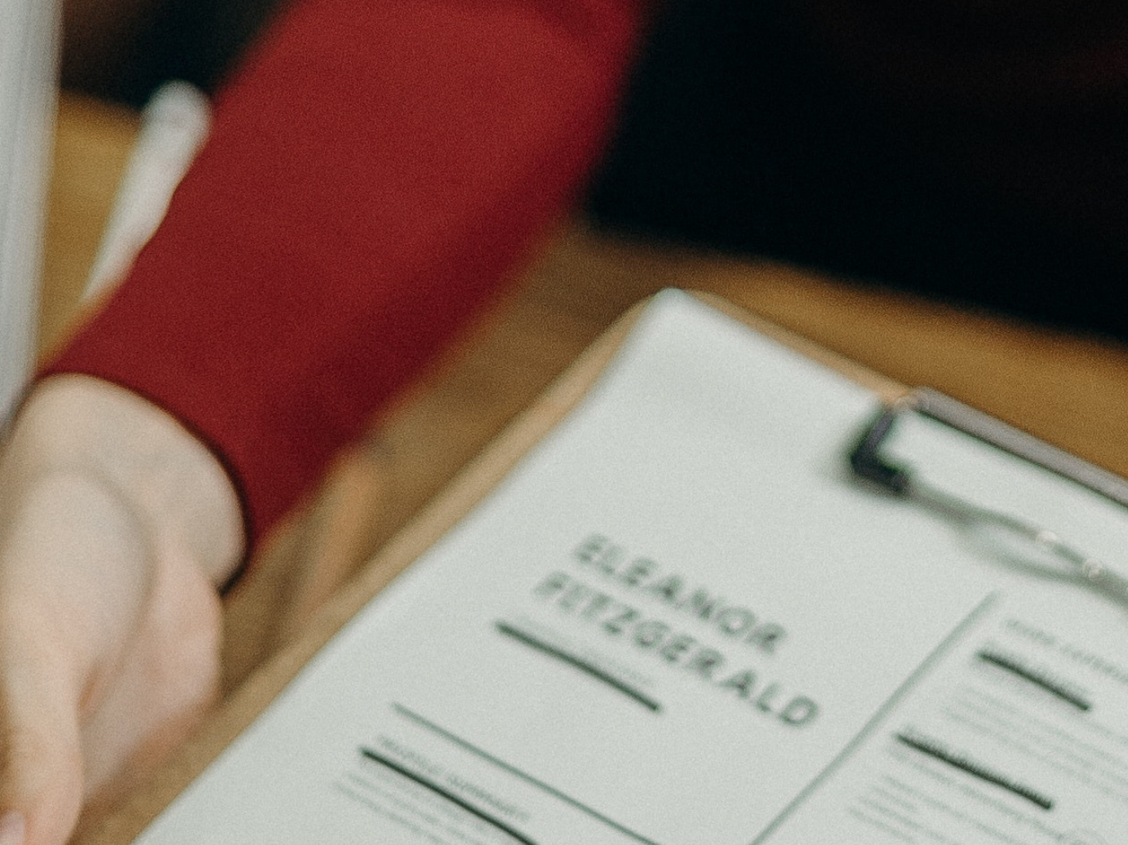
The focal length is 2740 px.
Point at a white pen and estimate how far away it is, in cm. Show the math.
Position in the image: (148, 181)
Edge pixels: (91, 301), (191, 88)
Span in the image = √((191 − 91)² + (301 − 88)²) = 235 px
True span ≈ 6.8 cm
Distance = focal length × true span / span in the image = 2740 × 6.8 / 235 = 79.3 cm
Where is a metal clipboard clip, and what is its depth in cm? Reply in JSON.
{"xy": [1046, 539], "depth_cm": 59.0}
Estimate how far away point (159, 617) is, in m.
0.621
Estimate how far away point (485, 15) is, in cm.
75.4
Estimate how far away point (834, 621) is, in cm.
58.2
